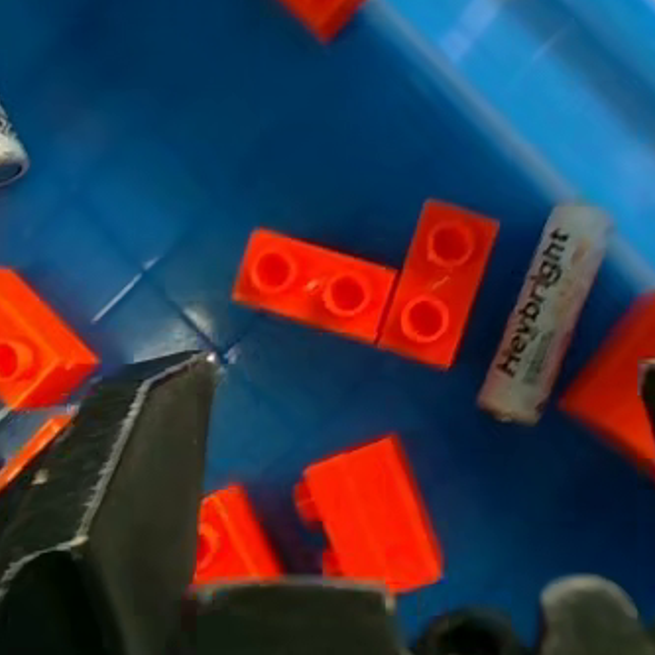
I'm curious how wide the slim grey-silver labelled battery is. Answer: Roughly 13 millimeters.
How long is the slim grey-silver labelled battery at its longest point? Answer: My estimate is 48 millimeters.
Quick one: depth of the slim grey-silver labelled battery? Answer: I'd estimate 161 millimeters.
